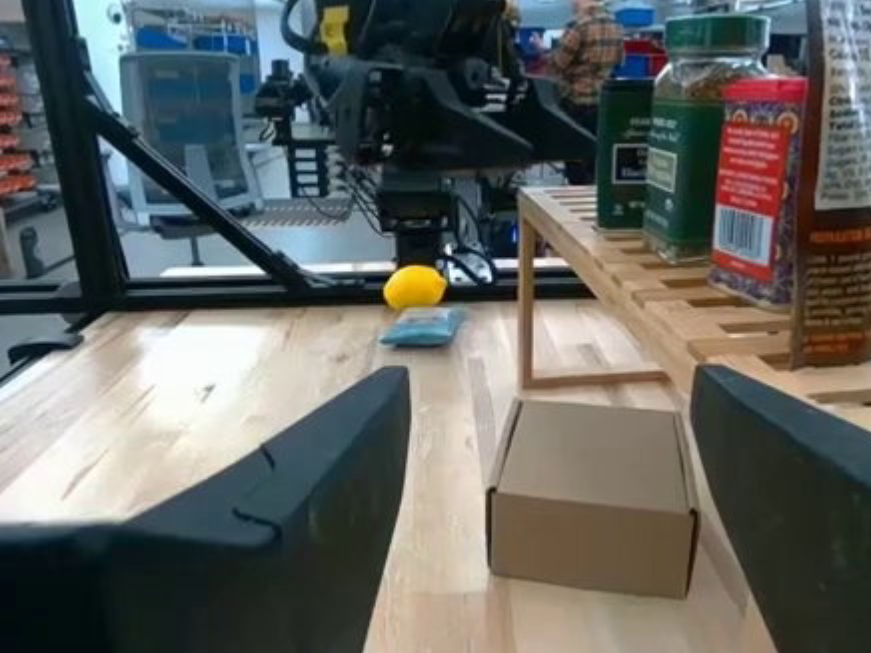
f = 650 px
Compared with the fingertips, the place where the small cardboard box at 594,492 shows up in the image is lower.
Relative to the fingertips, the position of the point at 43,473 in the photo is lower.
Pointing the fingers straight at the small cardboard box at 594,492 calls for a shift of 38 millimeters to the right and 150 millimeters down.
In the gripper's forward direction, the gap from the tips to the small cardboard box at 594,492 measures 175 millimeters.
